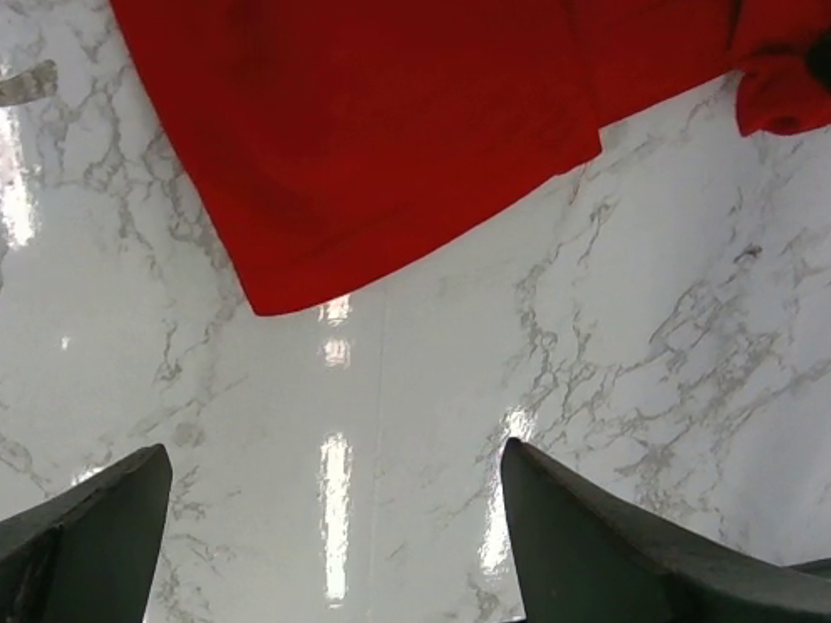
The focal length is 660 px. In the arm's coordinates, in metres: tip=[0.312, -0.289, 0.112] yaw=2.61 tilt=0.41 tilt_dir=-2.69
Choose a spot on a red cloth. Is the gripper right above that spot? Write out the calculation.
Red cloth: at (354, 116)
Spot straight below the gripper: (271, 294)
Gap right in the picture: about 0.029 m
Gap up in the picture: about 0.057 m
Picture right, in the arm's axes = (cos(yaw), sin(yaw)) = (cos(2.61), sin(2.61)) = (-0.862, 0.507)
Picture up, in the arm's axes = (-sin(yaw), cos(yaw)) = (-0.507, -0.862)
Move = gap right * picture right + gap up * picture up = 0.029 * (-0.862, 0.507) + 0.057 * (-0.507, -0.862) = (-0.054, -0.034) m
New position = tip + move = (0.312, -0.289) + (-0.054, -0.034) = (0.258, -0.323) m
Distance to move = sqrt((-0.054)^2 + (-0.034)^2) = 0.064 m
Lined up (within 0.02 m)? 0.064 >= 0.02, so no
